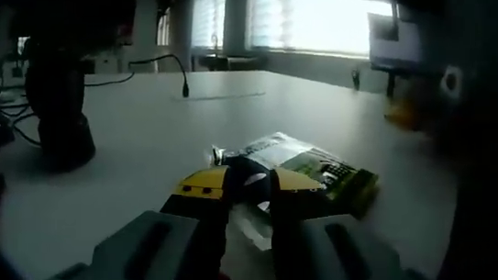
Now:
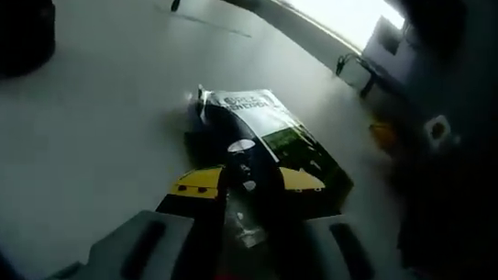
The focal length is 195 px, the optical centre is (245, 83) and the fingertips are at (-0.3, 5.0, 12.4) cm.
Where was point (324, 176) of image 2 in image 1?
[338, 183]
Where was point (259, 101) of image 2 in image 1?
[269, 142]
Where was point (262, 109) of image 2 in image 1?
[273, 147]
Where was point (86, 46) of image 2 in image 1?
[122, 142]
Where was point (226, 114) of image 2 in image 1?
[242, 160]
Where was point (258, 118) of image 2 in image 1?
[269, 155]
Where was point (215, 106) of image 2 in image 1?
[231, 158]
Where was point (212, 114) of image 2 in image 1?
[230, 164]
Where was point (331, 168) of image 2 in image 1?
[348, 173]
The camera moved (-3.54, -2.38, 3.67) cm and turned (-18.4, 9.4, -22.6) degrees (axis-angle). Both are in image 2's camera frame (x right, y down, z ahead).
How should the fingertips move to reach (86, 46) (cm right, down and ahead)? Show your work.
Same point in image 1: (122, 142)
Lens distortion: too large to triangulate
Estimated depth ≈ 16.2 cm
Right of the camera ≈ -18.0 cm
Down from the camera ≈ -4.1 cm
Offset = (right, down, depth) − fingertips = (-18.0, -4.1, 16.2) − (-0.3, 5.0, 12.4) = (-17.7, -9.1, 3.8) cm
Would closing now pinch that exact spot? no
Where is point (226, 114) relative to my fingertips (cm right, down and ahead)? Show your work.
Same point in image 1: (242, 160)
Lens distortion: too large to triangulate
Estimated depth ≈ 16.9 cm
Right of the camera = (x − centre x) × depth / focal length = (226 − 245) × 16.9 / 195 = -1.6 cm
Down from the camera = (y − centre y) × depth / focal length = (114 − 83) × 16.9 / 195 = 2.7 cm
Offset = (right, down, depth) − fingertips = (-1.6, 2.7, 16.9) − (-0.3, 5.0, 12.4) = (-1.3, -2.3, 4.5) cm
Would closing now pinch that exact spot? no
